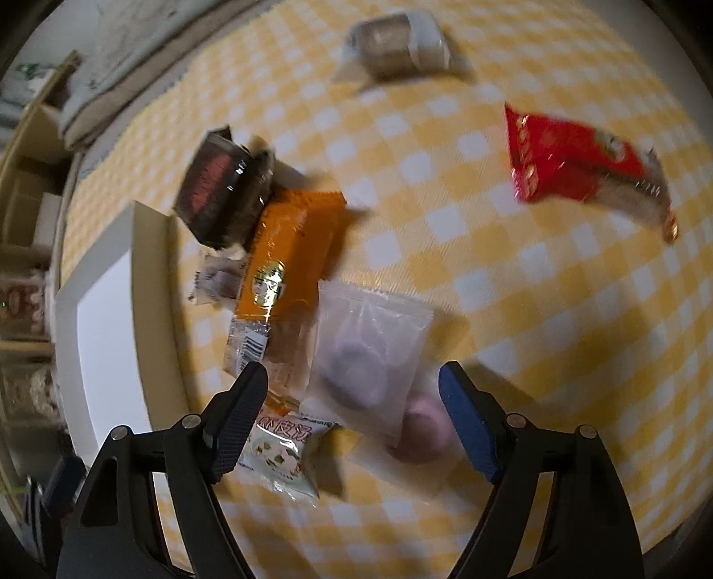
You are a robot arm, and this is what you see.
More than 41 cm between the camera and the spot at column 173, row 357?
Nope.
